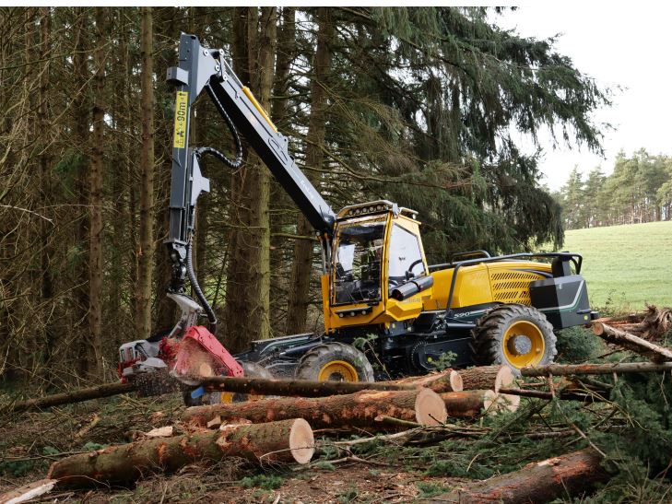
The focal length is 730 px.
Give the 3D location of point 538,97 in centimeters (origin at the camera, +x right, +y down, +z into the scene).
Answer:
(420, -321, 1522)

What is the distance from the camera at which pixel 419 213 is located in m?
13.9

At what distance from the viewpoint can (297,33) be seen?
14.1 metres

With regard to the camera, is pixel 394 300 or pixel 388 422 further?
pixel 394 300

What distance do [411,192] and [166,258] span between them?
4.70 m

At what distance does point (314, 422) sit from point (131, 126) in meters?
9.32

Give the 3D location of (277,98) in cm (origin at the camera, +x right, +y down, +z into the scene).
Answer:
(-87, -232, 1106)

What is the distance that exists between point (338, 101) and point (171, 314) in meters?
5.01

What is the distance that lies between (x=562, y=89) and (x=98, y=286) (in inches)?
404

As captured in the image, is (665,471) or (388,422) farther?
(388,422)

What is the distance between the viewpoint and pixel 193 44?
7.90 m

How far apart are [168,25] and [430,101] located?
5239mm

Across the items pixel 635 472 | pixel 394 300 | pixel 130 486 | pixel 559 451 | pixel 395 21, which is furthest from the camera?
pixel 395 21

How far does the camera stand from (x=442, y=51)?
46.5ft

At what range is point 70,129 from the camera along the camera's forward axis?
44.7 ft

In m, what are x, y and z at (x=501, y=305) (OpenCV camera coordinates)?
(2.16, 0.69, 9.54)

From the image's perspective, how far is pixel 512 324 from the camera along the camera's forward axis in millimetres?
9321

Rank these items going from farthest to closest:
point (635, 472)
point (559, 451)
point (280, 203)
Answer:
point (280, 203)
point (559, 451)
point (635, 472)

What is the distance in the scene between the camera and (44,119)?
10630 millimetres

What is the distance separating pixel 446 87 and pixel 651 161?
754 inches

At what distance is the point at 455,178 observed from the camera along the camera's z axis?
13345mm

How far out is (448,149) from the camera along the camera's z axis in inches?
577

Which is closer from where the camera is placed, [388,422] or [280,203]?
[388,422]
